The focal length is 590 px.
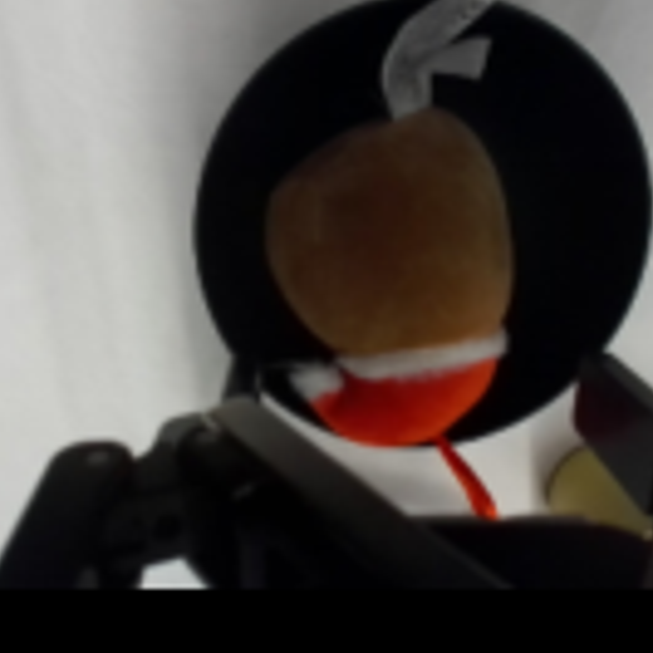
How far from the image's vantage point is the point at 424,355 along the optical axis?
0.733ft

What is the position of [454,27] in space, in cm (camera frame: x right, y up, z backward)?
(4.7, 11.2, -21.6)

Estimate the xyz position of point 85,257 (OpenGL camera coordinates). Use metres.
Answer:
(-0.118, 0.034, -0.284)

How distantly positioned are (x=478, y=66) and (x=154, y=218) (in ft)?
0.526

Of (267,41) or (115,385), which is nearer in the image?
(267,41)

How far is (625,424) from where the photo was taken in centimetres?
13.4

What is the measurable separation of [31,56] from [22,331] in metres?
0.132

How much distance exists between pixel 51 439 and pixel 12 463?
2.7 centimetres

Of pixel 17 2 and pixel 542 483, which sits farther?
pixel 542 483

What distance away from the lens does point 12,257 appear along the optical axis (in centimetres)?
28.3

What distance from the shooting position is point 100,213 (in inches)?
10.95

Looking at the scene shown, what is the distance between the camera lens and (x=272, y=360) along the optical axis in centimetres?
23.5

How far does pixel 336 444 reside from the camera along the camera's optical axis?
317 mm

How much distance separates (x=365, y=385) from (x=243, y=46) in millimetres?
161

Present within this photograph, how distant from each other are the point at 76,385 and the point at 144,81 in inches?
6.13

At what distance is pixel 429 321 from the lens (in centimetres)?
22.3

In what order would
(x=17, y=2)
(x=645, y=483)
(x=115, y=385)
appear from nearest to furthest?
1. (x=645, y=483)
2. (x=17, y=2)
3. (x=115, y=385)

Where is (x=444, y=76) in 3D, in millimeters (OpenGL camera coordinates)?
(50, 108, -251)

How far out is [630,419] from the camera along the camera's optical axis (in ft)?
0.434

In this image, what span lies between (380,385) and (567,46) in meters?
0.138

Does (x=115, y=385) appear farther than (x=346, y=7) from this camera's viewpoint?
Yes

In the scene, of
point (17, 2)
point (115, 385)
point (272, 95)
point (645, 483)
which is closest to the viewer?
point (645, 483)

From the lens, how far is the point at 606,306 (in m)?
0.241
